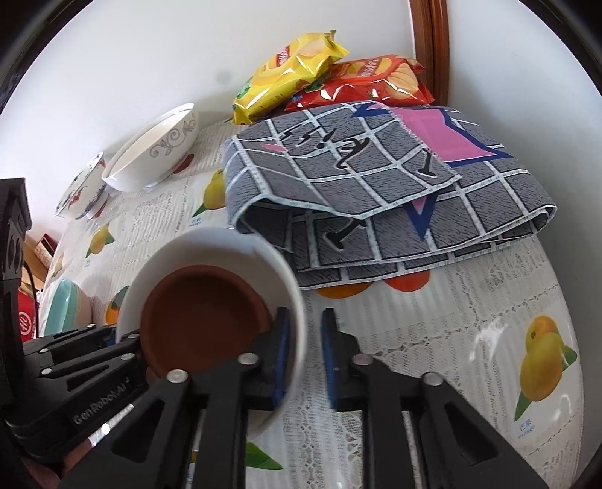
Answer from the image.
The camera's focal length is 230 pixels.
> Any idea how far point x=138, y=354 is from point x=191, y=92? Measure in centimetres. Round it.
46 cm
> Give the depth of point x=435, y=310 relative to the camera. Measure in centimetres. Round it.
13 cm
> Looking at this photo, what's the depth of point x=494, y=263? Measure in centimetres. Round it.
13 cm
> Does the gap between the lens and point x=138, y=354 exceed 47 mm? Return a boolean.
True
